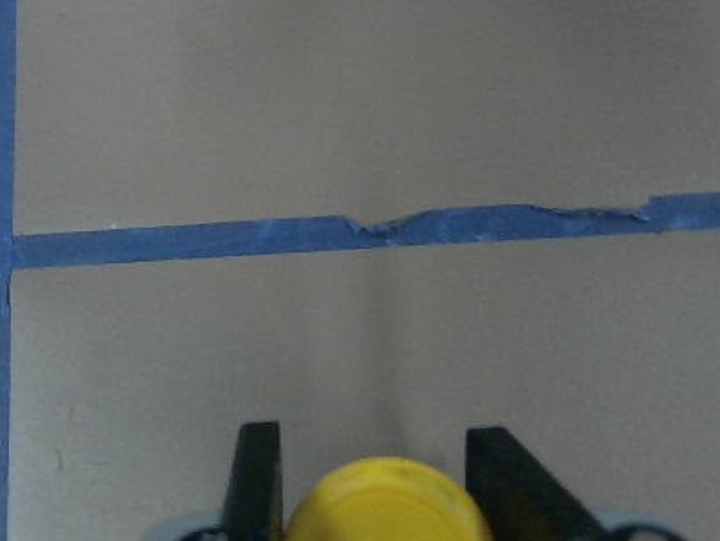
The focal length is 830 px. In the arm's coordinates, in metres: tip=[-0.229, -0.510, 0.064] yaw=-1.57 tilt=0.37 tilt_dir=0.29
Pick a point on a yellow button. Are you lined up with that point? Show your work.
Yellow button: at (387, 532)
Where the gripper would land: (378, 473)
Offset right in the image ≈ 0.003 m
Offset up in the image ≈ -0.007 m
Image right, in the arm's axes = (cos(yaw), sin(yaw)) = (cos(-1.57), sin(-1.57)) = (0.001, -1.000)
Image up, in the arm's axes = (-sin(yaw), cos(yaw)) = (1.000, 0.001)
Move = offset right * image right + offset up * image up = 0.003 * (0.001, -1.000) + (-0.007) * (1.000, 0.001) = (-0.007, -0.003) m
Goal = tip + move = (-0.229, -0.510) + (-0.007, -0.003) = (-0.236, -0.513) m
Distance to move = sqrt((-0.007)^2 + (-0.003)^2) = 0.008 m
Lined up (within 0.02 m)? 0.008 < 0.02, so yes
